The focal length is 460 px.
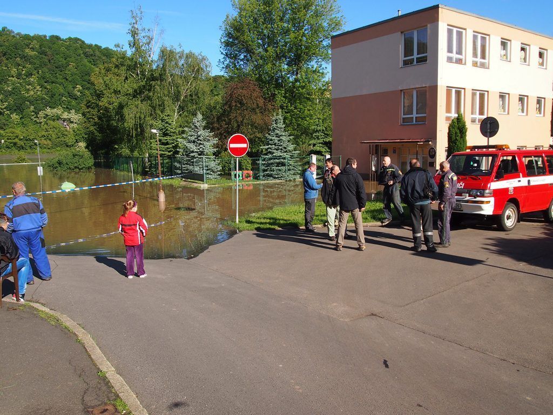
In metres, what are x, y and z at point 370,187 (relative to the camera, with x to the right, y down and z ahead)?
(5.08, -1.06, 24.66)

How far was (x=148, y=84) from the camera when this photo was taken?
138 feet

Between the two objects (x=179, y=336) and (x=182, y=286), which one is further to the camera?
(x=182, y=286)

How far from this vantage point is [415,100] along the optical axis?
90.5ft

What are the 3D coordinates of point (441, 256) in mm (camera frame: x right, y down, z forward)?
(3305, 990, 9172)

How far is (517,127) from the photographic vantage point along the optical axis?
31562mm

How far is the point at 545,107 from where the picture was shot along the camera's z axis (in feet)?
111

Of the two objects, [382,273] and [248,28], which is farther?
[248,28]

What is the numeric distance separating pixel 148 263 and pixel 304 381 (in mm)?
5800

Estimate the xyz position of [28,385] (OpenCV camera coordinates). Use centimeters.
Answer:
(-234, 167, 431)

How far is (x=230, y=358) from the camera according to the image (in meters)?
4.94

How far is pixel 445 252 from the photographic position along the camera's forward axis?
9.57 meters

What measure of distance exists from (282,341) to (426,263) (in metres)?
4.38

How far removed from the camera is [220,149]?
106ft

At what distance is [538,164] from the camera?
40.8 ft

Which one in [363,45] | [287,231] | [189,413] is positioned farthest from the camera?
[363,45]

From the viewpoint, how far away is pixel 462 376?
455cm

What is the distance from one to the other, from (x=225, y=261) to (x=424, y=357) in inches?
207

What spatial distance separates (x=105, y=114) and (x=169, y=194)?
110ft

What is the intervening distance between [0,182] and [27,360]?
34.4 m

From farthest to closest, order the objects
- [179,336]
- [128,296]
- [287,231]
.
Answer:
[287,231], [128,296], [179,336]

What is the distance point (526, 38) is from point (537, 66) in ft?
7.48

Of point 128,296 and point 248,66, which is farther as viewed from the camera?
point 248,66
